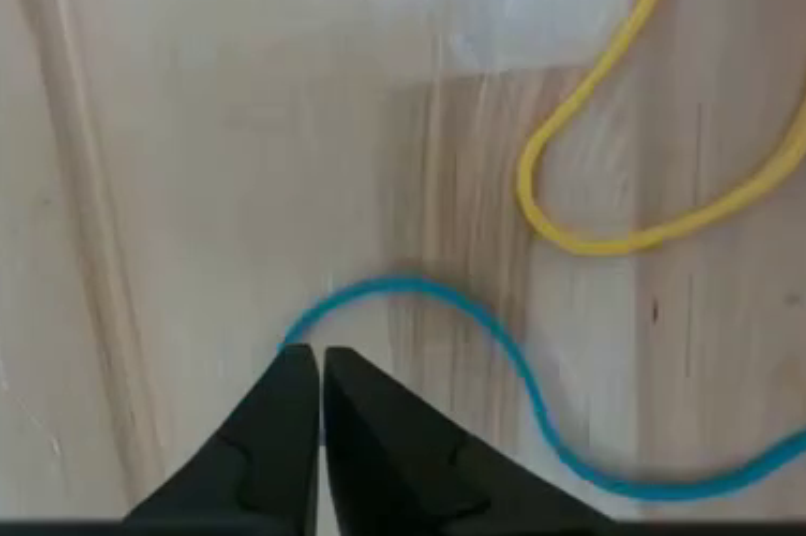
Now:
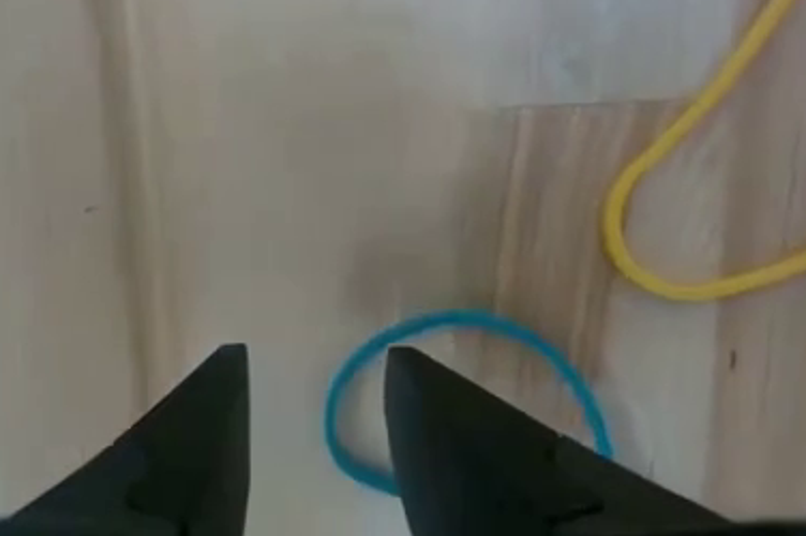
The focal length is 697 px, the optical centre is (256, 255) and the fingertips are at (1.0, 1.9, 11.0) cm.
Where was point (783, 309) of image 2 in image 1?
[701, 258]
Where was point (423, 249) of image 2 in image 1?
[350, 222]
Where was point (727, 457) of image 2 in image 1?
[657, 406]
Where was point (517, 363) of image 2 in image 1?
[450, 325]
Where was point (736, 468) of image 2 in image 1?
[667, 416]
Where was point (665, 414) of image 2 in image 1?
[594, 368]
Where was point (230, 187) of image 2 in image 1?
[169, 174]
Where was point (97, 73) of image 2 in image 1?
[40, 78]
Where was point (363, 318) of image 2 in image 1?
[300, 289]
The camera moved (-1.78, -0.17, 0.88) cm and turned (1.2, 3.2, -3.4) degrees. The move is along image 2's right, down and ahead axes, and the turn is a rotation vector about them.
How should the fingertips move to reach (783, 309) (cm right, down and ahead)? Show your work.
Match in image 1: (701, 258)
Lens distortion: small
Without the rotation = (701, 258) rotated by (-1.2, -3.2, 3.4) degrees = (647, 297)
Parallax in x = 647 − 783 = -136 px
Pixels from centre = 647 − 256 = 391 px
Depth = (focal length × move right − pixels from centre × move ahead) ÷ parallax = (697 × (-1.78) − 391 × 0.88) ÷ (-136) = (-1240.66 − 344.08) ÷ (-136) = -1584.74 ÷ (-136) = 11.7 cm
Right of the camera = (x − centre x) × depth ÷ focal length = (783 − 256) × 11.7 ÷ 697 = 8.8 cm
Down from the camera = (y − centre y) × depth ÷ focal length = (309 − 255) × 11.7 ÷ 697 = 0.9 cm
Offset = (right, down, depth) − fingertips = (8.8, 0.9, 11.7) − (1.0, 1.9, 11.0) = (7.8, -1.0, 0.7) cm
Between the fingers? no
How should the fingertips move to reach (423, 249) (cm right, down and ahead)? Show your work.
Match in image 1: (350, 222)
Lens distortion: small
Without the rotation = (350, 222) rotated by (-1.2, -3.2, 3.4) degrees = (312, 241)
Parallax in x = 312 − 423 = -111 px
Pixels from centre = 312 − 256 = 56 px
Depth = (focal length × move right − pixels from centre × move ahead) ÷ parallax = (697 × (-1.78) − 56 × 0.88) ÷ (-111) = (-1240.66 − 49.28) ÷ (-111) = -1289.94 ÷ (-111) = 11.6 cm
Right of the camera = (x − centre x) × depth ÷ focal length = (423 − 256) × 11.6 ÷ 697 = 2.8 cm
Down from the camera = (y − centre y) × depth ÷ focal length = (249 − 255) × 11.6 ÷ 697 = -0.1 cm
Offset = (right, down, depth) − fingertips = (2.8, -0.1, 11.6) − (1.0, 1.9, 11.0) = (1.8, -2.0, 0.6) cm
Between the fingers? maybe
